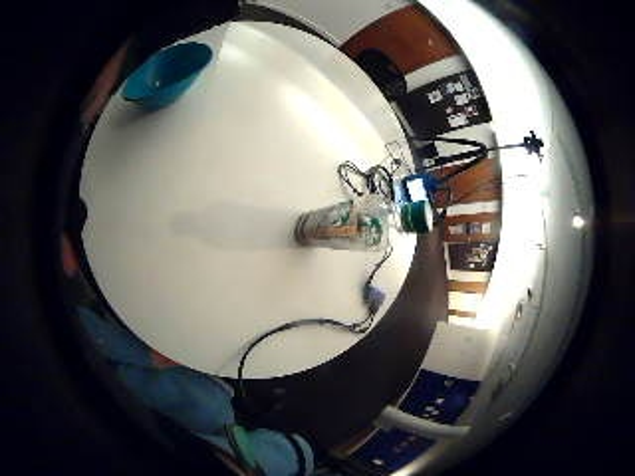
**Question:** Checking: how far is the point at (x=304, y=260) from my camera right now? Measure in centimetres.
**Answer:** Around 29.9 centimetres.

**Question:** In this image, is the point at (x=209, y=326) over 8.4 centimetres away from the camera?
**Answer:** Yes.

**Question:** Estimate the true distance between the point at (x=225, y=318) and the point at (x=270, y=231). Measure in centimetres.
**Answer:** Around 16.6 centimetres.

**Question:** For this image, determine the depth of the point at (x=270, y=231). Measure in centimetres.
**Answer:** Around 25.1 centimetres.

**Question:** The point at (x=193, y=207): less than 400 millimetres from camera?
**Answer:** Yes.

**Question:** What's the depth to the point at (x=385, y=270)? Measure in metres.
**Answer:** Around 0.501 metres.

